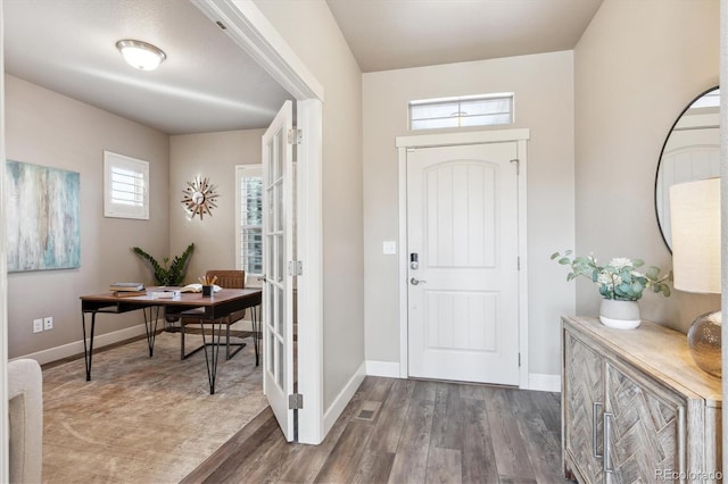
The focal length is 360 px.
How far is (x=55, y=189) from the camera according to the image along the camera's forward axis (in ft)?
11.5

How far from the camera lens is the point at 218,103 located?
3.88 metres

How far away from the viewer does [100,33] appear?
255cm

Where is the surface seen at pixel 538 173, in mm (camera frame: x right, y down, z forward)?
(1422, -560, 2908)

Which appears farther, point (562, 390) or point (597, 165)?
point (597, 165)

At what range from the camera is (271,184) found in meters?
2.54

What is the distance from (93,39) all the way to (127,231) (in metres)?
2.40

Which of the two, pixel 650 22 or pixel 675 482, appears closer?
pixel 675 482

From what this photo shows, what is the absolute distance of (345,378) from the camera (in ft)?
8.67

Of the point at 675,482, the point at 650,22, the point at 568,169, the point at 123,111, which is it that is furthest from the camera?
the point at 123,111

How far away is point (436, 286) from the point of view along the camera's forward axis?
3.09 meters

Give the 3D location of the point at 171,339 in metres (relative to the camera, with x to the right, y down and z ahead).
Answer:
(-2.37, 1.20, 4.39)

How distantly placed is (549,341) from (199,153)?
472cm

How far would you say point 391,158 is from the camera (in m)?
3.18

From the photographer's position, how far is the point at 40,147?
3428 mm

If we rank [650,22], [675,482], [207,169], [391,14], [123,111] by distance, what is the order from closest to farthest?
[675,482], [650,22], [391,14], [123,111], [207,169]

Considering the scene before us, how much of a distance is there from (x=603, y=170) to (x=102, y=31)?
3.56m

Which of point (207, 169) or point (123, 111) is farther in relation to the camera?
point (207, 169)

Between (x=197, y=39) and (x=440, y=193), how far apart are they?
87.3 inches

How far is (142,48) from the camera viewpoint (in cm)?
268

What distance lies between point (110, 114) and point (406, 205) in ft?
12.0

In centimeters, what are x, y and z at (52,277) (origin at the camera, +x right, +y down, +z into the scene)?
(-307, 35, 352)

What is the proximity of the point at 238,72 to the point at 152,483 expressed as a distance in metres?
3.03
